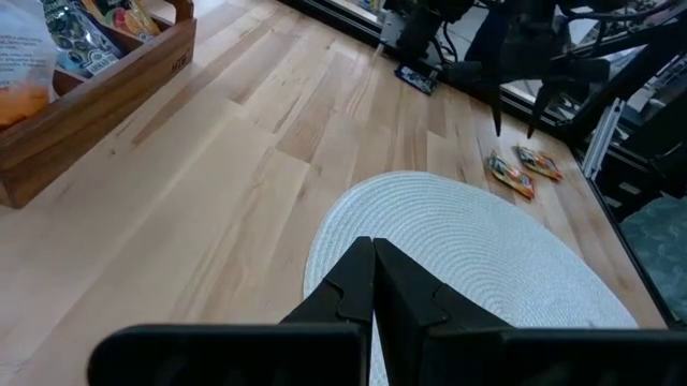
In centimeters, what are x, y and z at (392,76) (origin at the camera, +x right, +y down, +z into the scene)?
(7.6, -19.6, 57.0)

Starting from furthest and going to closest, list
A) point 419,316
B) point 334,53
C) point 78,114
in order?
point 334,53
point 78,114
point 419,316

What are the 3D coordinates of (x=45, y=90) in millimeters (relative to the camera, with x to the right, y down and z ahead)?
(-190, -67, 217)

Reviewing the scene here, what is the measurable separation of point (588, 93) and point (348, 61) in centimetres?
46.6

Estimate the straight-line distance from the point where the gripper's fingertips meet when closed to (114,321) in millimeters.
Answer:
169

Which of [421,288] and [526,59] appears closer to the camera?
[421,288]

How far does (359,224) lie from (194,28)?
0.880ft

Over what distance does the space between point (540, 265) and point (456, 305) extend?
0.37 metres

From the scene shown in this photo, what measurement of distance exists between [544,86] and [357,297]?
0.47 m

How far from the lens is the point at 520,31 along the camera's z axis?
0.41m

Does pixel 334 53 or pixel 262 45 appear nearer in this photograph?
pixel 262 45

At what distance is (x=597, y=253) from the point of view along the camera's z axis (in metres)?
0.45

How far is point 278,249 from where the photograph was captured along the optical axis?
26.5 cm

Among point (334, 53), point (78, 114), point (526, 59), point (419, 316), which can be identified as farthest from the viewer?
point (334, 53)

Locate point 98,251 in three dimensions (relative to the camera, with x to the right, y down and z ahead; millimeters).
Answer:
(-154, 34, 213)

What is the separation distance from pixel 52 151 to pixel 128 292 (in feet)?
0.35

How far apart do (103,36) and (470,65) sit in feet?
1.38

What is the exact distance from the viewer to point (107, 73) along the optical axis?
0.25 m

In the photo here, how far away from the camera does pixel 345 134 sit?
0.41 metres

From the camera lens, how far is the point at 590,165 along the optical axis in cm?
61.0

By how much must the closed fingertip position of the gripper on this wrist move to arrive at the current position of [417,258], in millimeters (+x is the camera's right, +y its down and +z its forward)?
(53, 38, 203)

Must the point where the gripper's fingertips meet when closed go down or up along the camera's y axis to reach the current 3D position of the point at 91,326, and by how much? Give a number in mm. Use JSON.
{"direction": "down", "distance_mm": 52}

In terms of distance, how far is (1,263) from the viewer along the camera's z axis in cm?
19.0

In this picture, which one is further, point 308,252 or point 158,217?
point 308,252

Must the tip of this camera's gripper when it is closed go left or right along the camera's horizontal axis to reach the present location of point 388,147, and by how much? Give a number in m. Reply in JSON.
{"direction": "right", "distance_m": 0.040}

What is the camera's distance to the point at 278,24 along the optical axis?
0.54m

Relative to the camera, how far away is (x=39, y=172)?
0.22 m
